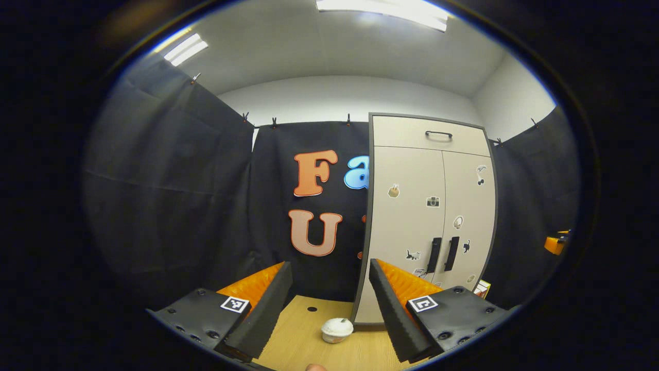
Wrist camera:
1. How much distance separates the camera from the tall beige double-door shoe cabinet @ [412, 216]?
0.474 m
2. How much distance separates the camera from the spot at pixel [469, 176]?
0.432 m
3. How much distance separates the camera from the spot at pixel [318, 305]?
0.874 m
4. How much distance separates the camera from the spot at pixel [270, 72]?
1.802 m
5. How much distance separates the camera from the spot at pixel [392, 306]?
0.069 m
